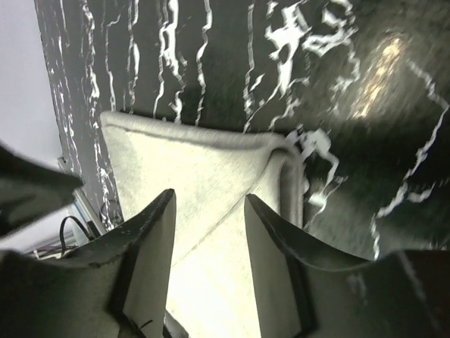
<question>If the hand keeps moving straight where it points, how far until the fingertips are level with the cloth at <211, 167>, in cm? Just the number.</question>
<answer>4</answer>
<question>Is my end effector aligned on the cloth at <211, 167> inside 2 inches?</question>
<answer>Yes</answer>
